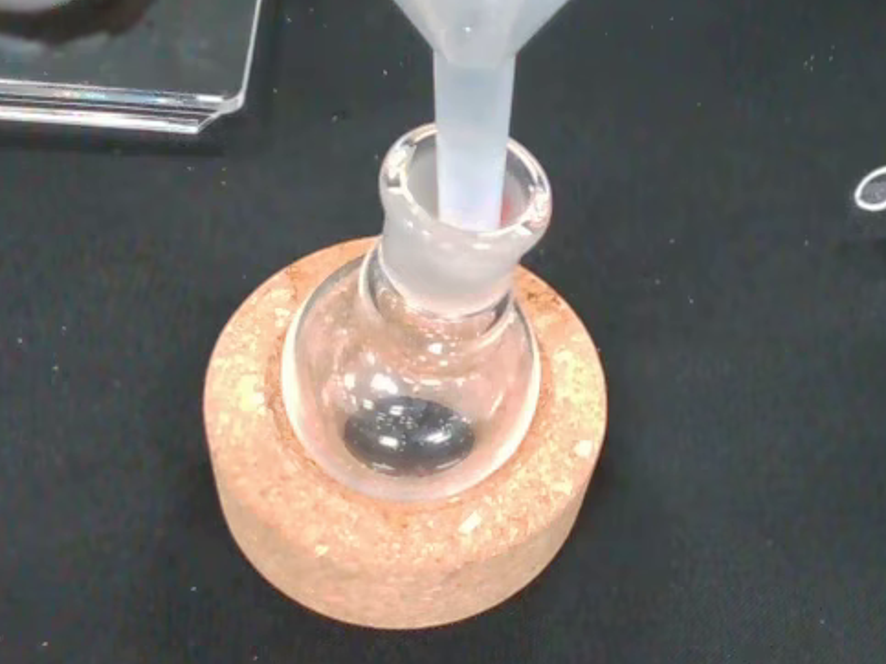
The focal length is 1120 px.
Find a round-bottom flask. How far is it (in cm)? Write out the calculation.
Location: (409, 360)
Opposite edges: (302, 306), (526, 320)
Apparent size = √((526 - 302)² + (320 - 306)²) = 224 px
Physical size ≈ 4.2 cm
Depth = focal length × physical size / apparent size = 1120 × 4.2 / 224 = 21.0 cm
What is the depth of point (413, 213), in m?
0.168
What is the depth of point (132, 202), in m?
0.276
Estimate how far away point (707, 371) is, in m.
0.270
